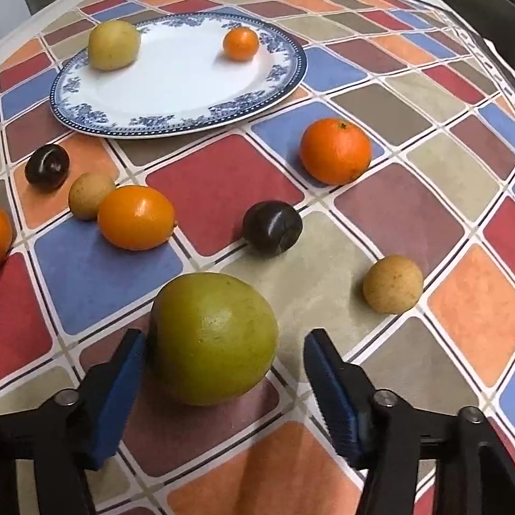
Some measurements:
**Question:** If the photo is rotated 180 degrees, on which side of the green fruit near column 213, row 332 does the orange near column 335, row 151 appear, left or right?
**Answer:** Left.

**Question:** Assuming the green fruit near column 213, row 332 and the orange near column 335, row 151 were identical in real size, which would cover fewer pixels, the green fruit near column 213, row 332 or the orange near column 335, row 151?
**Answer:** The orange.

**Question:** If the green fruit near column 213, row 332 and the orange near column 335, row 151 swapped places, would the green fruit near column 213, row 332 look smaller to the camera afterward?
**Answer:** Yes.

**Question:** Which of the green fruit near column 213, row 332 or the small tan fruit near column 393, row 283 could be slid left, as the camera sees it, without getting any closer to the other?
**Answer:** The green fruit.

